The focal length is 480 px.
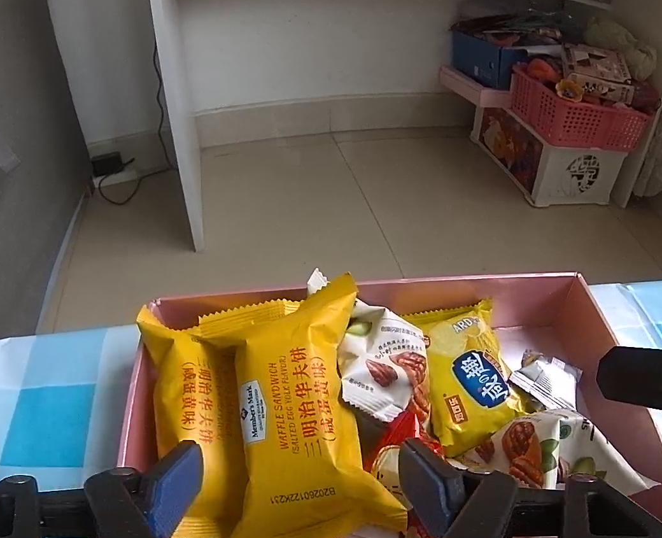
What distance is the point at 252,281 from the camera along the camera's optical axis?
0.79 meters

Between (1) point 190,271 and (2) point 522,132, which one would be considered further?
(2) point 522,132

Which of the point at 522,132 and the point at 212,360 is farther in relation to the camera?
the point at 522,132

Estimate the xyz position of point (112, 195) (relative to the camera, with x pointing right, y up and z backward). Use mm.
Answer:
(-478, 174, -969)

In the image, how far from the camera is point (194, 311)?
0.25 m

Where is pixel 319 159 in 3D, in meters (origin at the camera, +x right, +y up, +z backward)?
(-0.024, 0.256, -1.092)

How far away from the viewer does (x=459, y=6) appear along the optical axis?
3.369 ft

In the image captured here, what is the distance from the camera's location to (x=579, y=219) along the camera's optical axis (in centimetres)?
96.9

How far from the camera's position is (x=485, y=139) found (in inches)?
45.55

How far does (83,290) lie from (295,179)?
1.632 feet

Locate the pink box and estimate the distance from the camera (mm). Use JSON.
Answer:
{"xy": [590, 327], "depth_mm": 249}

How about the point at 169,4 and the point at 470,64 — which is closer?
the point at 169,4

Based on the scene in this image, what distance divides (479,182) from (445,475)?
1.03 meters

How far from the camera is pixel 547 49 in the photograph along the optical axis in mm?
868

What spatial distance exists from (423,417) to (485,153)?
1.08 m

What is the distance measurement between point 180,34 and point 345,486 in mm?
935

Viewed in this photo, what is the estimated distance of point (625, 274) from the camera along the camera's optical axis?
0.85 metres

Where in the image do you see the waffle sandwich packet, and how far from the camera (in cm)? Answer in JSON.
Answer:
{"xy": [302, 430], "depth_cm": 16.9}

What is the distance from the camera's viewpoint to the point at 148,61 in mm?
916
